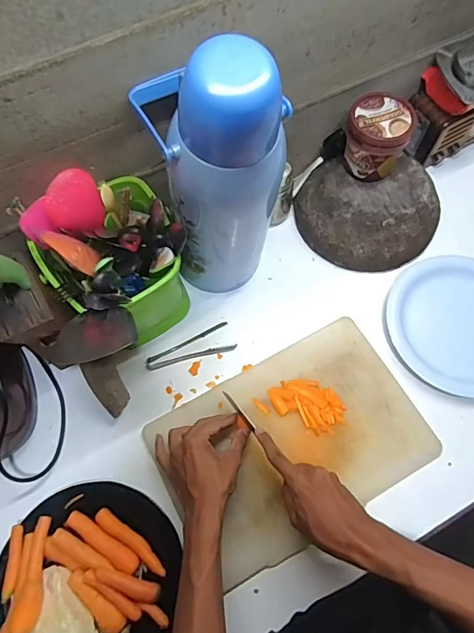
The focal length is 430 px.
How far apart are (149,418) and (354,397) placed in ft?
0.966

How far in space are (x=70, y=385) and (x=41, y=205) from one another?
26.9 cm

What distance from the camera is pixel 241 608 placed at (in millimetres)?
522

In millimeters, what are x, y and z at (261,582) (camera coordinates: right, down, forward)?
(31, 334, 546)

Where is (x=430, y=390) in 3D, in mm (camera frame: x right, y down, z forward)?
(279, 107, 628)

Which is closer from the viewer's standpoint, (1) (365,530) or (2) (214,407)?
(1) (365,530)

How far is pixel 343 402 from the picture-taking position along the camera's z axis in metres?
0.609

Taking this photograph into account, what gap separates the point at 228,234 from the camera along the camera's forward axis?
56.1 centimetres

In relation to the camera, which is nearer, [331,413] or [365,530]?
[365,530]

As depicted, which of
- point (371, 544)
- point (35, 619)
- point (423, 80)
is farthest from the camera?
point (423, 80)

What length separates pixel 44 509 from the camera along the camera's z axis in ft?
1.818

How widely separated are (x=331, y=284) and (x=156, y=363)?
0.303 meters

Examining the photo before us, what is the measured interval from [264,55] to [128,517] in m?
0.535

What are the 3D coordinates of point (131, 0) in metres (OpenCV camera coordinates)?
(-0.096, -0.286, 0.394)

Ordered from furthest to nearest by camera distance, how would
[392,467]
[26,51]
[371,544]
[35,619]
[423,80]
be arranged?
1. [423,80]
2. [392,467]
3. [35,619]
4. [371,544]
5. [26,51]

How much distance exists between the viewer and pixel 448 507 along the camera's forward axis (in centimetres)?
56.3

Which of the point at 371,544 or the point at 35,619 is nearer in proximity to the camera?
the point at 371,544

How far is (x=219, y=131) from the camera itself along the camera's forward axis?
0.380 meters

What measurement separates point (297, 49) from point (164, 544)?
63.1 centimetres

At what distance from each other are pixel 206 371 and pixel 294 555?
10.60 inches

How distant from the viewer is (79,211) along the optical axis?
0.518m

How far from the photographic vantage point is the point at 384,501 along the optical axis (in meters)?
0.576

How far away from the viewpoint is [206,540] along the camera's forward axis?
1.499 feet
